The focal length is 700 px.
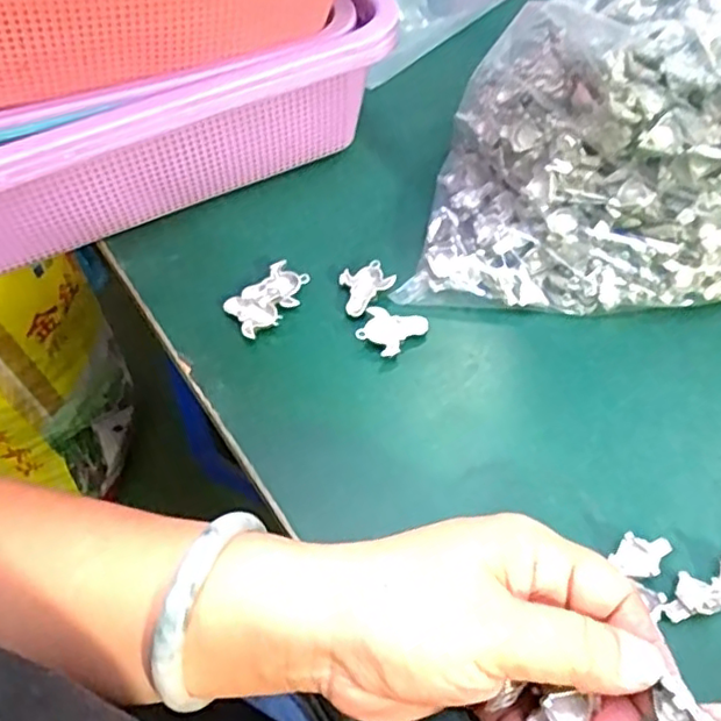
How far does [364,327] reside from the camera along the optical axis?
0.356 m

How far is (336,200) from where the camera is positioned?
1.399ft

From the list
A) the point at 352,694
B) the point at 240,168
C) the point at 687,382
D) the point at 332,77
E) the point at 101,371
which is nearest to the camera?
the point at 352,694

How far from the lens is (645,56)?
29.3 centimetres

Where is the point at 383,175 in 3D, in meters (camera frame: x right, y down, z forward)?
(0.014, -0.117, 0.441)

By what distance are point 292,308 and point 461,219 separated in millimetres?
107

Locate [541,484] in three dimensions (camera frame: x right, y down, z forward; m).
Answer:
(0.081, 0.055, 0.311)

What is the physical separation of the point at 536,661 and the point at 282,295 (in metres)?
0.229

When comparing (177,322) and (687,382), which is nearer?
(687,382)

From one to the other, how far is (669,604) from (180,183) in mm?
326

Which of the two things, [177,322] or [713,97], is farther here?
[177,322]

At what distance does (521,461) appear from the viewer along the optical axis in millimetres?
319

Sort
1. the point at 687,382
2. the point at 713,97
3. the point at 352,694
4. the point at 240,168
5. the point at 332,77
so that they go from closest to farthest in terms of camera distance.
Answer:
the point at 352,694, the point at 713,97, the point at 687,382, the point at 332,77, the point at 240,168

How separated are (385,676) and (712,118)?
25.2 cm

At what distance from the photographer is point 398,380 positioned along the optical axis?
346 mm

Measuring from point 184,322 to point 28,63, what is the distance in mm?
143

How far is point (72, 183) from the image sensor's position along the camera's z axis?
353mm

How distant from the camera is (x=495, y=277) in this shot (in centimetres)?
36.4

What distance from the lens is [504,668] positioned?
0.204m

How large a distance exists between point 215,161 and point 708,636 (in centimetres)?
33.6

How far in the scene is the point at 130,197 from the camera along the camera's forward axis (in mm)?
392

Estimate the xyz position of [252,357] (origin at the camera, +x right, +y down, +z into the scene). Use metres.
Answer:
(-0.055, -0.001, 0.359)

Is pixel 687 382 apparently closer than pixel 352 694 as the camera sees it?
No
